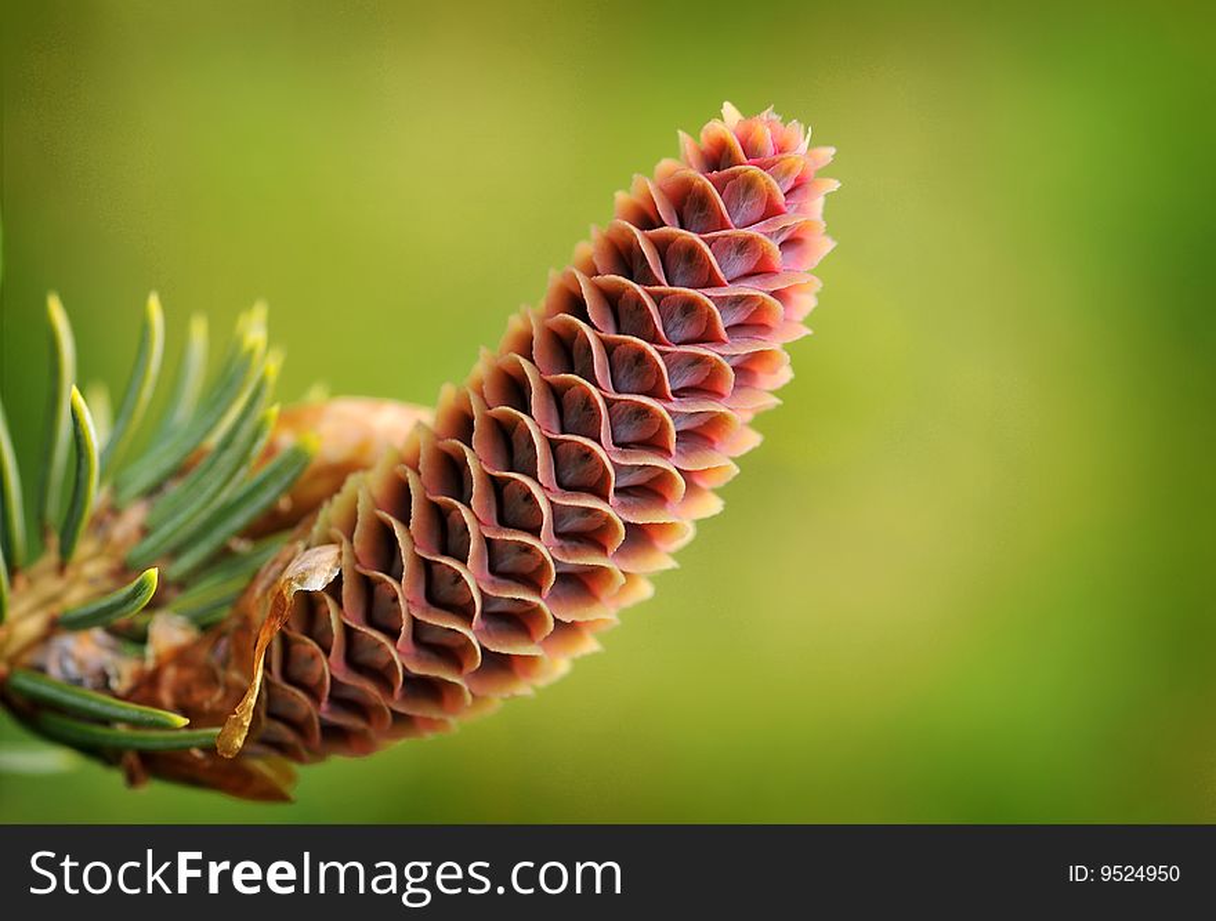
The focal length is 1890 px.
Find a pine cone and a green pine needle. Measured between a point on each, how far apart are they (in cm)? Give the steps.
Pine cone: at (547, 460), depth ~ 9.6 cm
Green pine needle: at (58, 410), depth ~ 11.2 cm
Difference in the image plane ~ 3.0 cm
Depth difference = 11.2 - 9.6 = 1.6 cm
Total distance = sqrt(difference in the image plane**2 + depth difference**2) = sqrt(3.0**2 + 1.6**2) = 3.4 cm
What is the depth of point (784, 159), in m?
0.10
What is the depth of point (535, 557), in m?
0.10
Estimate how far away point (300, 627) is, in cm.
10.2
